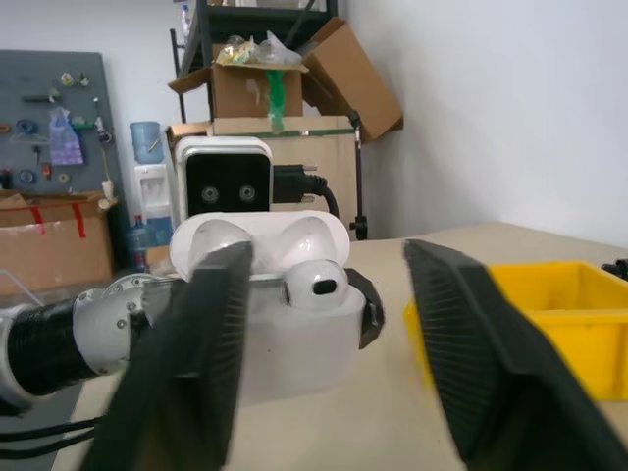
| depth to the spot at x=619, y=316 (centimetres) | 27.2 |
| depth to the spot at x=607, y=300 (centimetres) | 34.3 |
| depth to the spot at x=16, y=307 (centimetres) | 25.9 |
| depth to the spot at x=74, y=436 (centimetres) | 26.7 |
| depth to the spot at x=353, y=135 (centimetres) | 109.2 |
